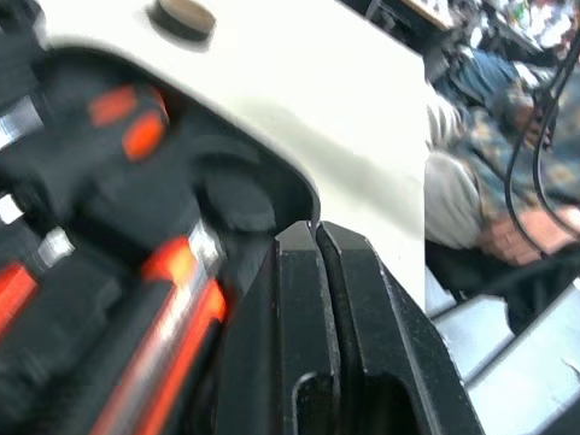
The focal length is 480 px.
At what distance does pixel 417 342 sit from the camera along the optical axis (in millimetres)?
64

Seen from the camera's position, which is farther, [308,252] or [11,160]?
[11,160]

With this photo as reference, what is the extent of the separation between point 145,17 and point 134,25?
0.071ft

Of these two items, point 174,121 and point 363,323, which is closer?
point 363,323

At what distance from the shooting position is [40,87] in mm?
181

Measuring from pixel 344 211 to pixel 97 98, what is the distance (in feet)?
0.513

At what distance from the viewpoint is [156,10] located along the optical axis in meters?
0.337

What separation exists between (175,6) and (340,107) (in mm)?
158

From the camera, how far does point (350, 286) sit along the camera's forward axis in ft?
0.229

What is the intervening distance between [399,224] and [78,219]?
0.223m

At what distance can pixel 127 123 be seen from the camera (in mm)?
192

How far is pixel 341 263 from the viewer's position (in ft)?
0.244

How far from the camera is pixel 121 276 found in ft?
0.490

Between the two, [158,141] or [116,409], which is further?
[158,141]

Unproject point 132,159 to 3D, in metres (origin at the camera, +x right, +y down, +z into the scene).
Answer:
(-0.063, -0.023, 0.187)

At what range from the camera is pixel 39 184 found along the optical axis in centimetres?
14.6

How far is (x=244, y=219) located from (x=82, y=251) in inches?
2.77

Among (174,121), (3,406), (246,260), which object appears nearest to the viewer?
(3,406)

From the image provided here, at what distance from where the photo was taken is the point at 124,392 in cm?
12.1

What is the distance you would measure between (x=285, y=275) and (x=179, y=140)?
0.504 ft

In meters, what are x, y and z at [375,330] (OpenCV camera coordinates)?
(0.011, 0.015, 0.063)

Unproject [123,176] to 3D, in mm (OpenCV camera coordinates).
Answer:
(-61, -15, 171)

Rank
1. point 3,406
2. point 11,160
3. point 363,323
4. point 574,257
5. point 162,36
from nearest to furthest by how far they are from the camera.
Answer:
point 363,323, point 3,406, point 11,160, point 162,36, point 574,257
